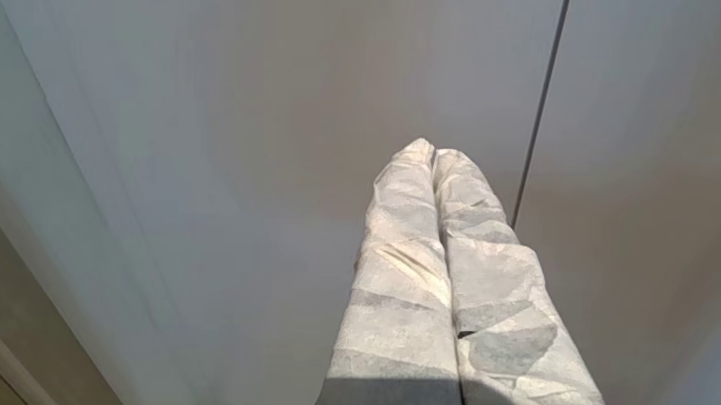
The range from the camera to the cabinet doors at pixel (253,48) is 24.1 in.
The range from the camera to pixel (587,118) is 22.3 in.
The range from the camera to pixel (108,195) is 34.8 in.
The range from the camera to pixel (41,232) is 31.9 in.
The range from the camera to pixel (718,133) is 21.0 in.
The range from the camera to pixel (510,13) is 20.1 in.
